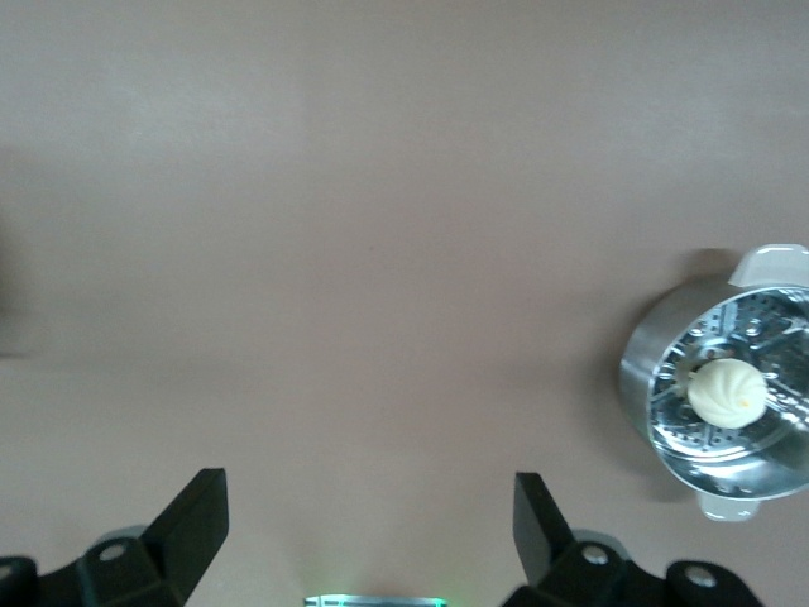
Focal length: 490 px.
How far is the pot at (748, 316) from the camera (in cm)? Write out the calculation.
Real size ≈ 27.4 cm
Edge pixels: (714, 277), (714, 519)
Size in the image = 519 - 277 = 242 px
Distance = focal length * real size / size in the image = 490 * 27.4 / 242 = 55.5 cm
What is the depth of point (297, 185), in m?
0.532
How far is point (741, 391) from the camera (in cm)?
52.6
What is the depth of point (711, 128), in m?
0.508
